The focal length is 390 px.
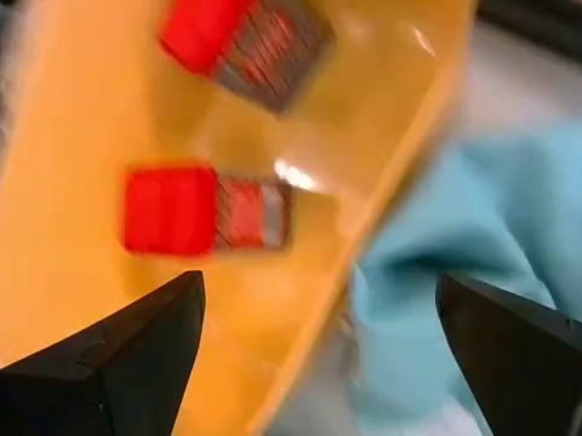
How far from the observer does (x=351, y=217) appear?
0.23 metres

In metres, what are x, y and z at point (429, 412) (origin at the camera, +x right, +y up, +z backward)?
(0.069, -0.097, -0.195)

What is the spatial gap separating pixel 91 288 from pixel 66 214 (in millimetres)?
51

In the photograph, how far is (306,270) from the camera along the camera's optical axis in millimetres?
246

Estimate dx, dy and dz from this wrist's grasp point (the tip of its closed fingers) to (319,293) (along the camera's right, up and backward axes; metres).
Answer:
(0.008, -0.028, -0.131)

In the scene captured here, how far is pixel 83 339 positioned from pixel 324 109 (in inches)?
8.14

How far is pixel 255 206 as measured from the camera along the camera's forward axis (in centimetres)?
21.8

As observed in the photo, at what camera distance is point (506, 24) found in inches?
7.79

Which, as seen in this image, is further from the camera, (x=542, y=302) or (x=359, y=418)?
(x=359, y=418)

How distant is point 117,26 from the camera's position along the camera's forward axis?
0.700 feet

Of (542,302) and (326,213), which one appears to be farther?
(326,213)

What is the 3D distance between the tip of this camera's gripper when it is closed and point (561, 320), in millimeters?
55

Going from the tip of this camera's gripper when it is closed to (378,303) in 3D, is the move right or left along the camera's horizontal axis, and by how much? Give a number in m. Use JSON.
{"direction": "right", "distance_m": 0.025}

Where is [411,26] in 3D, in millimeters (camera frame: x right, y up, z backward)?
(67, 107, -218)

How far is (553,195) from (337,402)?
166 millimetres

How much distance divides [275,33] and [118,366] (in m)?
0.19

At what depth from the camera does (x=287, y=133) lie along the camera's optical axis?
0.26 meters

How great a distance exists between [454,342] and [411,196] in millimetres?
71

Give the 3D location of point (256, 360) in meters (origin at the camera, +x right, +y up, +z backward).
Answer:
(-0.023, -0.095, -0.260)

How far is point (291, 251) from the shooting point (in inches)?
9.90

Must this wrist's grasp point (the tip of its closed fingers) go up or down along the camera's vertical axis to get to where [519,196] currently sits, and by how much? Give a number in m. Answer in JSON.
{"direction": "up", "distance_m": 0.027}

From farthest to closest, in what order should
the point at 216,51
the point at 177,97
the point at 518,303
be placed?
the point at 177,97 → the point at 216,51 → the point at 518,303

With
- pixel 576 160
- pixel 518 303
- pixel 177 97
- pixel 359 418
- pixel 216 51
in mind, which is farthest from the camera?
pixel 177 97

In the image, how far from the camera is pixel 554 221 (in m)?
0.15

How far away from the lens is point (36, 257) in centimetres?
23.2

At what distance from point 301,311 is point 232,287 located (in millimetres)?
56

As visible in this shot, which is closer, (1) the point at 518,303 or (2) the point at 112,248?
(1) the point at 518,303
